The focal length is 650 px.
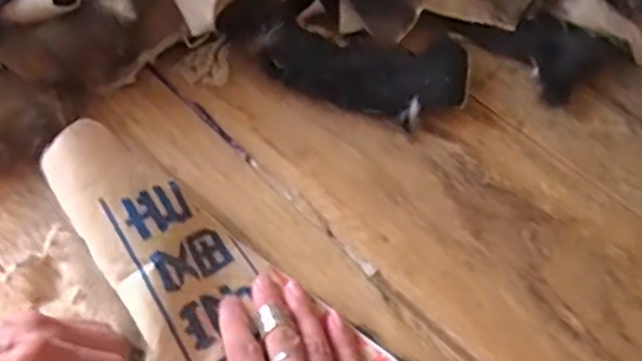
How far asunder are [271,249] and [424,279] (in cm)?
10.5

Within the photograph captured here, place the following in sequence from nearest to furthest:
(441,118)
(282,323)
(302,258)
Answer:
1. (282,323)
2. (302,258)
3. (441,118)

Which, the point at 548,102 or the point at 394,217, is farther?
the point at 548,102

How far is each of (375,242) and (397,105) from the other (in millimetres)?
106

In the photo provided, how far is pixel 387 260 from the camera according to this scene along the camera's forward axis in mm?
439

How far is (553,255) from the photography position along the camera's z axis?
446 mm

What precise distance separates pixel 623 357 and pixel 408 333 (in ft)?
0.448

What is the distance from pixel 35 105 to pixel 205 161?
128mm

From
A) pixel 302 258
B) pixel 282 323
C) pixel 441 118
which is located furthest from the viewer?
pixel 441 118

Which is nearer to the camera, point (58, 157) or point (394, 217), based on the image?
point (58, 157)

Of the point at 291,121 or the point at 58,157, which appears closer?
the point at 58,157

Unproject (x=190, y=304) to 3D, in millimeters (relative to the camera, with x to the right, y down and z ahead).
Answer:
(-81, 77, 402)

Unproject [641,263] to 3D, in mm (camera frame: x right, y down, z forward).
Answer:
(221, 57, 447)

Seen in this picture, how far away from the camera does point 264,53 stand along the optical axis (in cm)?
49.8

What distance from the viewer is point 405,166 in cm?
47.0

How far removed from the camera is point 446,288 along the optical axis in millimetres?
430

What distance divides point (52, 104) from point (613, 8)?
44.1cm

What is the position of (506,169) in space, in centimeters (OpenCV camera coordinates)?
(13.7, -0.8, 47.7)

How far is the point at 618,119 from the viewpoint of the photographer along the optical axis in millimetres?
508

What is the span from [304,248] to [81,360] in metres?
0.165

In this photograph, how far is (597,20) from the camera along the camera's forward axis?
52.1 cm

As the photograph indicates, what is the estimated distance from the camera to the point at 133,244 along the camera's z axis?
400 mm

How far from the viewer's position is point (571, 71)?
20.05 inches
